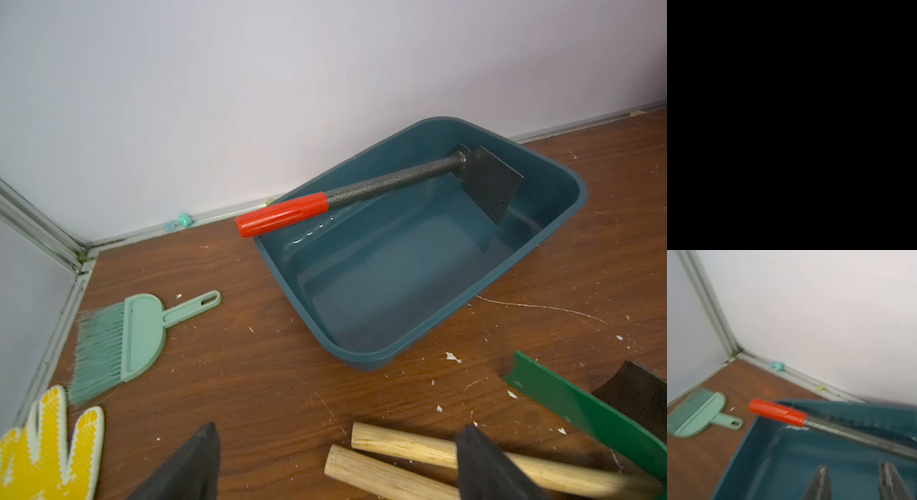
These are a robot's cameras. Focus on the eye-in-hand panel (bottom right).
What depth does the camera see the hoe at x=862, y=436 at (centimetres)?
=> 37.1
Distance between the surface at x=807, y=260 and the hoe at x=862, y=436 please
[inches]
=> 12.5
